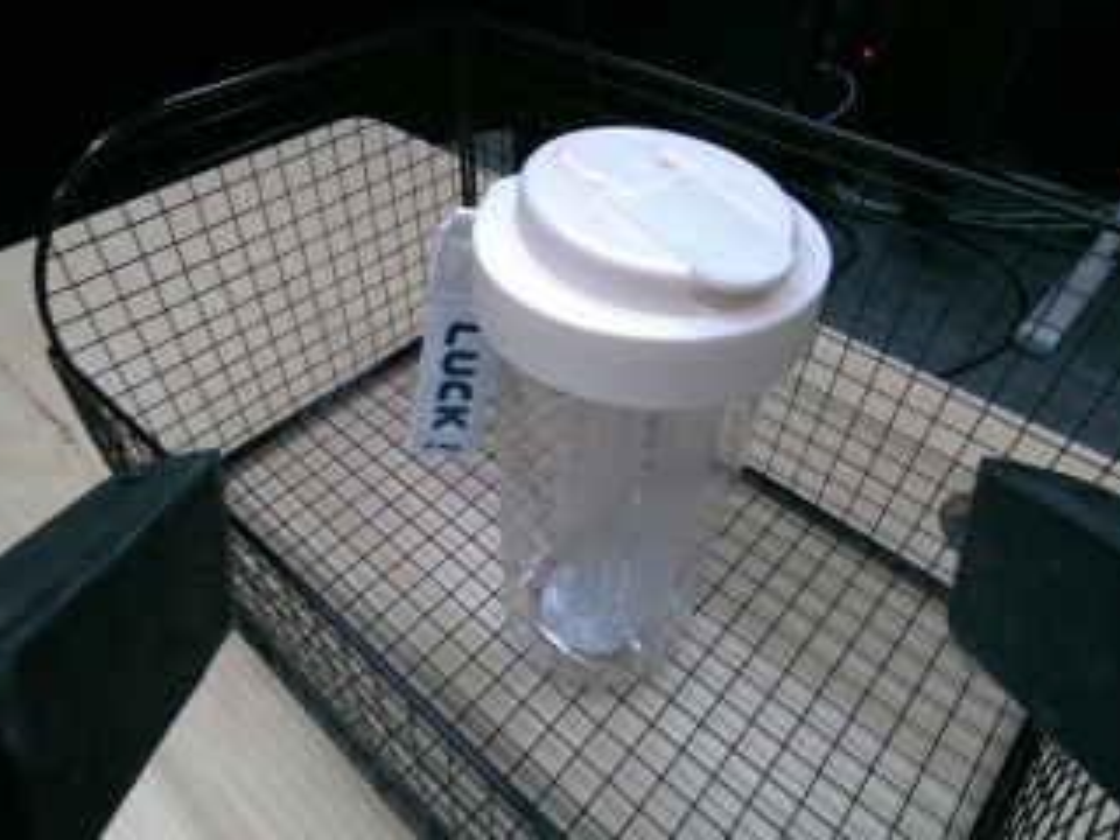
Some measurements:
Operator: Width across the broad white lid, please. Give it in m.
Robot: 0.078 m.
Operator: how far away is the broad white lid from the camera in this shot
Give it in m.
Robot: 0.154 m.
